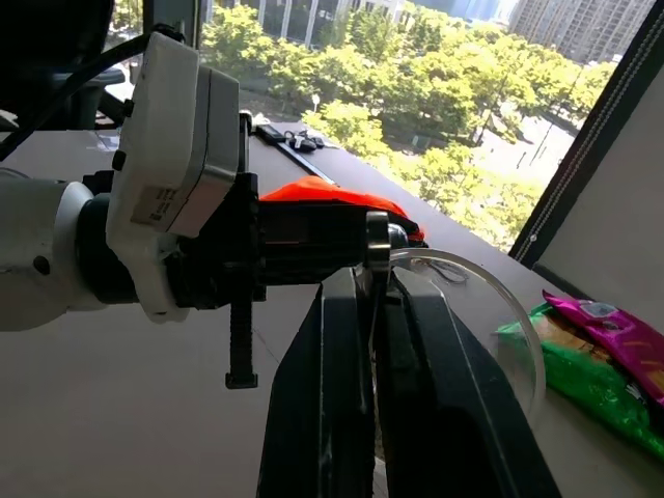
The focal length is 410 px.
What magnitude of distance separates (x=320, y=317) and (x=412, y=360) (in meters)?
0.02

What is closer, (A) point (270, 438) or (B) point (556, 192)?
(A) point (270, 438)

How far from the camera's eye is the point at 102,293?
0.18 m

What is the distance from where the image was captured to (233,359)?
173 mm

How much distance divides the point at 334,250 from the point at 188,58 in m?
0.09

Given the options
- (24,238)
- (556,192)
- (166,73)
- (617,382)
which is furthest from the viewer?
(556,192)

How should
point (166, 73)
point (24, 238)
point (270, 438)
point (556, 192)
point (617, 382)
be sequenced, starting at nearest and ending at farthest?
point (270, 438) → point (166, 73) → point (24, 238) → point (617, 382) → point (556, 192)

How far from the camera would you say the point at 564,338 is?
15.55 inches

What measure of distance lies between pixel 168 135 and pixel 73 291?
0.10 m

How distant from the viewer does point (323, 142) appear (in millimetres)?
775

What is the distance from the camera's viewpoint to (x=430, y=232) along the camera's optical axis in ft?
2.02

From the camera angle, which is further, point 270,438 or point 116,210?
point 116,210

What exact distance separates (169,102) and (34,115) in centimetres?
13.1

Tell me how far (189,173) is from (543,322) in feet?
1.31

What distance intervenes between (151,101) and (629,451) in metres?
0.44

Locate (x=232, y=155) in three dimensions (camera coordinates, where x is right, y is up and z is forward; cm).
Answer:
(-3.0, 3.1, 12.5)

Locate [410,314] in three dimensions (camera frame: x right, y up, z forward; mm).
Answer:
(15, -11, 75)

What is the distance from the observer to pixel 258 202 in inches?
6.43

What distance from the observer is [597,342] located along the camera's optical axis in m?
0.40

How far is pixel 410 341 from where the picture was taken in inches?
2.78

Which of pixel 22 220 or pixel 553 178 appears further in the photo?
pixel 553 178

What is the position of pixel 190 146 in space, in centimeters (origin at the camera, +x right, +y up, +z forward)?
(-4.0, 3.1, 11.6)

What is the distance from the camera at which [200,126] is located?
121 millimetres
